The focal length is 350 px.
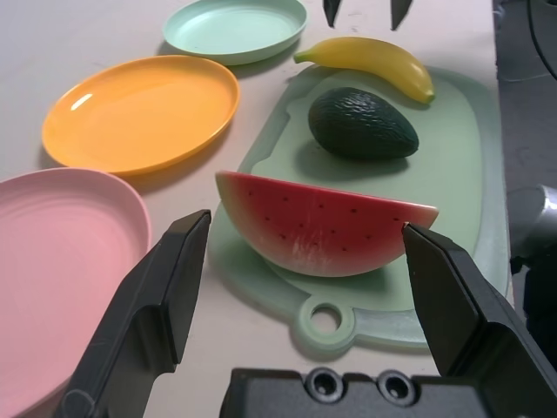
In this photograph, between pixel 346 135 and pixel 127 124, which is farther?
pixel 127 124

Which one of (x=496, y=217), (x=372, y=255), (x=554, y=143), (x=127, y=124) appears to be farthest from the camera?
(x=554, y=143)

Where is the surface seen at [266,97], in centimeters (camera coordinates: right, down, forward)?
(-1.2, -12.6, 38.0)

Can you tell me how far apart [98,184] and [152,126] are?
97 millimetres

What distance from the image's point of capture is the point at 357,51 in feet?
1.215

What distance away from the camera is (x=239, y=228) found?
0.216 m

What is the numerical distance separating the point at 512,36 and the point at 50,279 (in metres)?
2.180

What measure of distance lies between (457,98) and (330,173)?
16.4 cm

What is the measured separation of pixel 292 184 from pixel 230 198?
0.039 m

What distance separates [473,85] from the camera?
356 millimetres

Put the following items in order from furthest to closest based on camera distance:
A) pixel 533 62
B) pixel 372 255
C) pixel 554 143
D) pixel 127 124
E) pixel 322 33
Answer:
1. pixel 533 62
2. pixel 554 143
3. pixel 322 33
4. pixel 127 124
5. pixel 372 255

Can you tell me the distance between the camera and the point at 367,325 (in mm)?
205

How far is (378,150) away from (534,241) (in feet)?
1.384

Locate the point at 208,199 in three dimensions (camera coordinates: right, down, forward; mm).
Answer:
(-58, -9, 291)

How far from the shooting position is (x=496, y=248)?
23.5 cm

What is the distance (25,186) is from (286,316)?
24.8cm

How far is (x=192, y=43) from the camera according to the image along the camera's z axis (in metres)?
0.466

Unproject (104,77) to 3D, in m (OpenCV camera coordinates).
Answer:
(-0.203, -0.156, 0.401)

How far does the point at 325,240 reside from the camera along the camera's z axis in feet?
0.676

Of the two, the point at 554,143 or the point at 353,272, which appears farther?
the point at 554,143

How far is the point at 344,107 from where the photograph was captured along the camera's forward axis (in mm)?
277

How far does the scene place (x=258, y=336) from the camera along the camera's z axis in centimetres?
21.1

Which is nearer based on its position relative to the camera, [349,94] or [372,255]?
[372,255]
